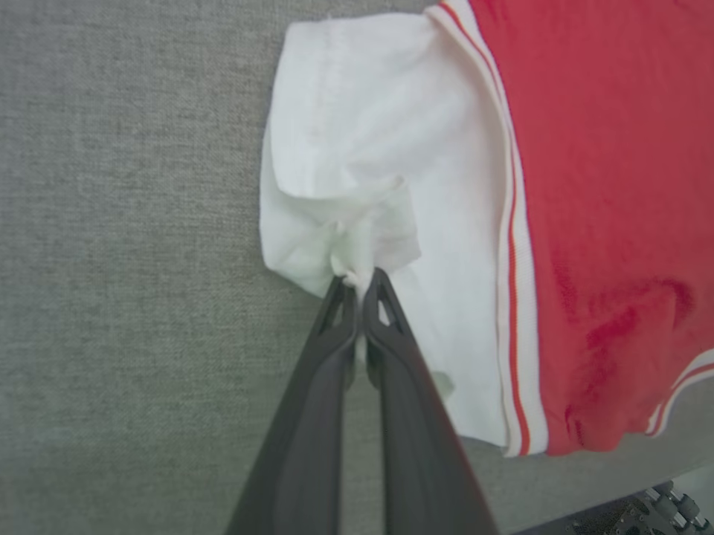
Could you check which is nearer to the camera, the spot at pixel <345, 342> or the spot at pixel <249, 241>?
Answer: the spot at pixel <345, 342>
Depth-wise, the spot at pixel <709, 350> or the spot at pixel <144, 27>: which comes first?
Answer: the spot at pixel <144, 27>
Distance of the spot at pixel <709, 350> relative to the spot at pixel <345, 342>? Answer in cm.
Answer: 21 centimeters
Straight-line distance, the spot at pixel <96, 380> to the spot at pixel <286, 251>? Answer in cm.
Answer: 6 centimeters
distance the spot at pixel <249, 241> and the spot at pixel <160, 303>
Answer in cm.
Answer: 3 centimeters
